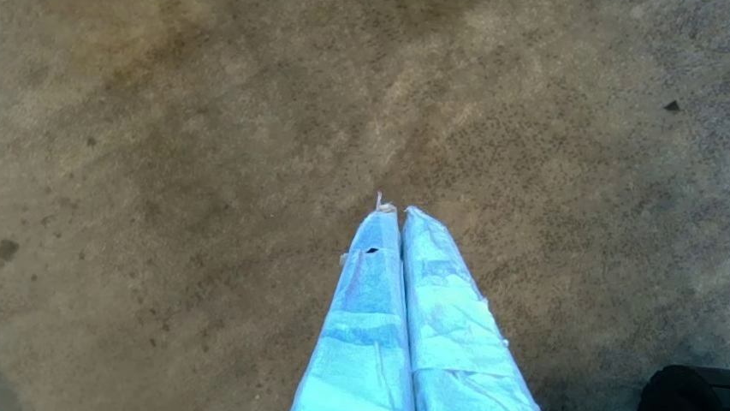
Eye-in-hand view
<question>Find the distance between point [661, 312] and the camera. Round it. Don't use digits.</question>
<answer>Fifty-six centimetres.</answer>
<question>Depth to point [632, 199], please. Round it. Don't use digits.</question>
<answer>Fifty-six centimetres.</answer>
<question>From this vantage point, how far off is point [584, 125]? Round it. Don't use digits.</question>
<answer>Fifty-six centimetres.</answer>
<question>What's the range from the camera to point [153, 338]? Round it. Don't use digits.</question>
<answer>Fifty-four centimetres.</answer>
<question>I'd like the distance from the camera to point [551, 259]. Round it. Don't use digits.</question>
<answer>Fifty-six centimetres.</answer>
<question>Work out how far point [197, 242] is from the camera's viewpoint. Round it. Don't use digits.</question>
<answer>Fifty-four centimetres.</answer>
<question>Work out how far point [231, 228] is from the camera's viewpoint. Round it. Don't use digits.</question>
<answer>Fifty-four centimetres.</answer>
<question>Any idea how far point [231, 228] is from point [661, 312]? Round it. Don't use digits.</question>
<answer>Forty-four centimetres.</answer>
